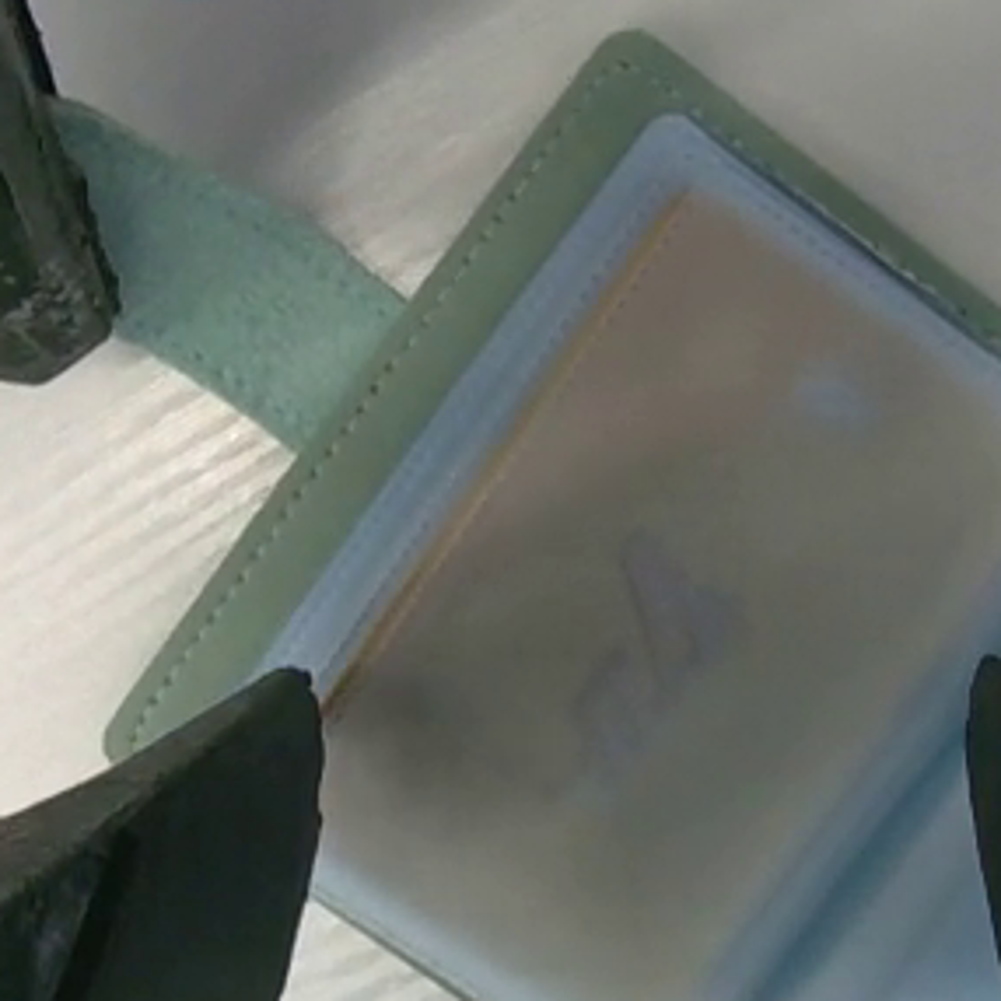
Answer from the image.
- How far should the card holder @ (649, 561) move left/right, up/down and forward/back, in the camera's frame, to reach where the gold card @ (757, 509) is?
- Right: 0.012 meters / up: 0.006 meters / back: 0.000 meters
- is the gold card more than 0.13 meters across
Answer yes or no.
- No
